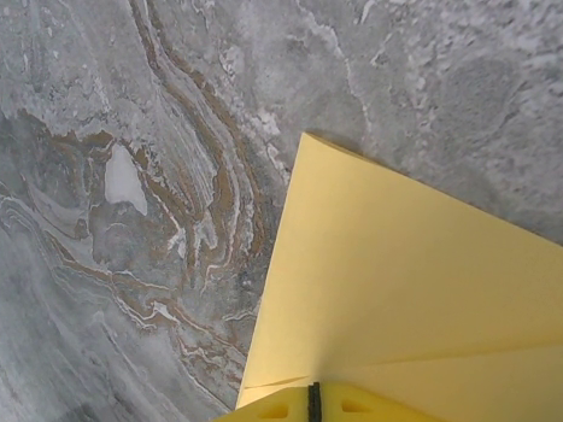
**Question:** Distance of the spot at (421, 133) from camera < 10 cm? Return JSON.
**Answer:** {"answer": true}

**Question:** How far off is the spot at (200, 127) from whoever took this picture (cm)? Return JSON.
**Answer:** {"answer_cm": 10.6}

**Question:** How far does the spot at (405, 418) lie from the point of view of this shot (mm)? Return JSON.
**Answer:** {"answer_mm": 71}

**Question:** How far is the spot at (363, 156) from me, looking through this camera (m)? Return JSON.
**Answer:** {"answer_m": 0.079}

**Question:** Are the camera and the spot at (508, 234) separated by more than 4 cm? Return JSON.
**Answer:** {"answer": true}

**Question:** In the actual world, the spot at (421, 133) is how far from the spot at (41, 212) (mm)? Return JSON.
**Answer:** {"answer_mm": 149}

